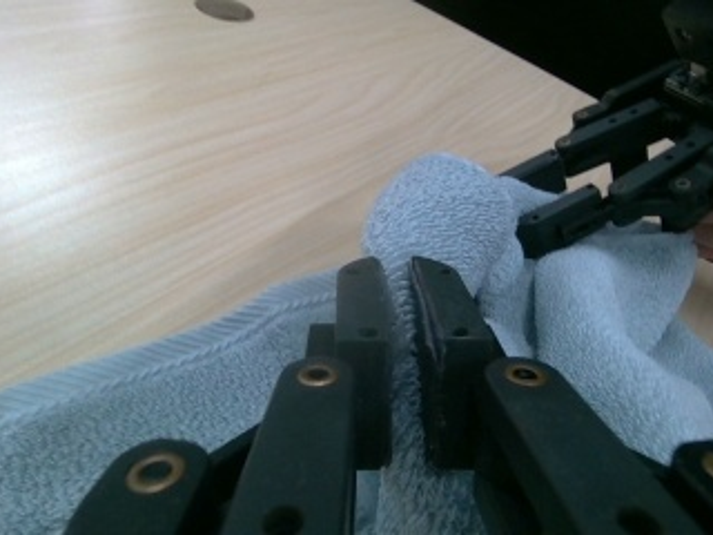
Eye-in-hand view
By how much does the camera's distance to the point at (197, 34) exceed its distance to the point at (618, 94)?
4.3in
How far does the camera sit from the point at (330, 181)?
11.3in
Which one is closer up, the point at (328, 52) or the point at (12, 388)?
The point at (12, 388)
Camera-to-point at (433, 246) range?
5.6in
If I'm looking through this camera, how far away is the point at (678, 72)?
9.4in
How long would a straight line from the point at (328, 52) to the point at (433, 246) be?
12.7in
